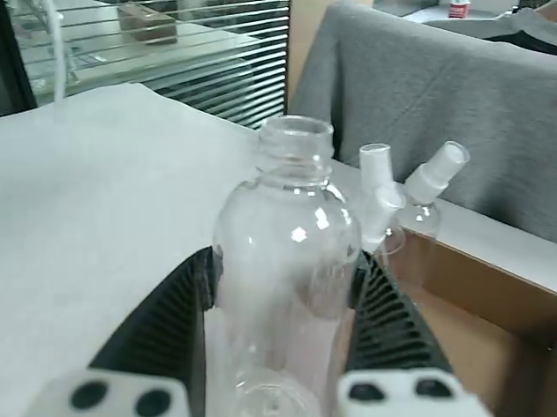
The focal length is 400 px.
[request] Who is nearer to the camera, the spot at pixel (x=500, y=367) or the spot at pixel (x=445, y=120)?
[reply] The spot at pixel (x=500, y=367).
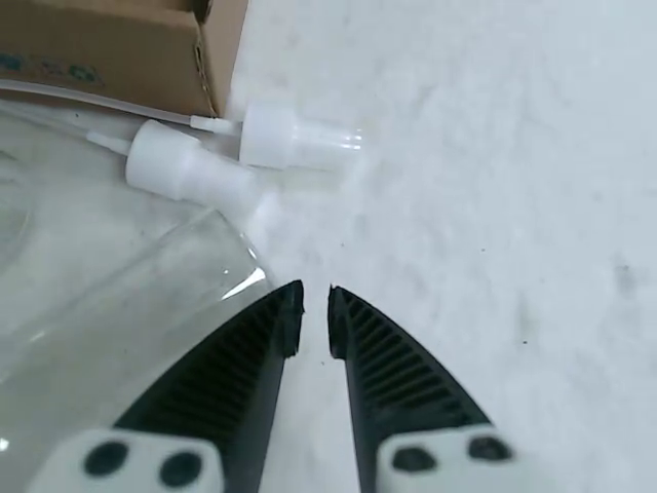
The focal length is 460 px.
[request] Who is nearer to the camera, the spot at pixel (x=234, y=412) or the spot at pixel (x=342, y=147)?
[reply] The spot at pixel (x=234, y=412).
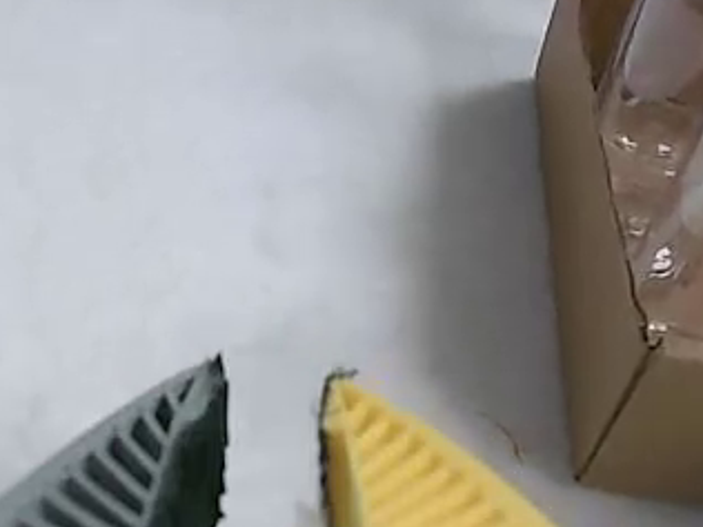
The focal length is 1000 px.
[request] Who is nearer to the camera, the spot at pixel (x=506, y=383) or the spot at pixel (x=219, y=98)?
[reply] The spot at pixel (x=506, y=383).
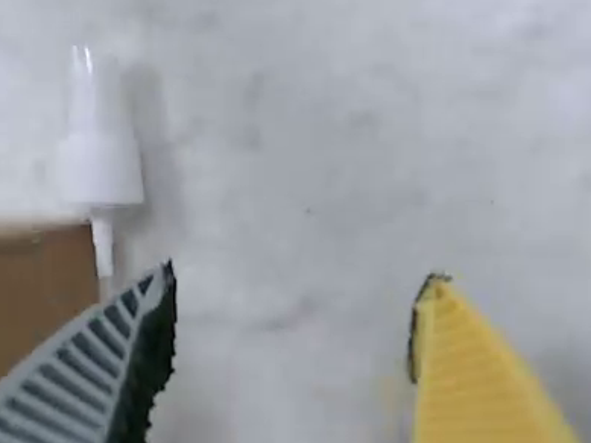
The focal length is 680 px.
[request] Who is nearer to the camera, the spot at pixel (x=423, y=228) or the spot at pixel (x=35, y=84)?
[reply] The spot at pixel (x=423, y=228).
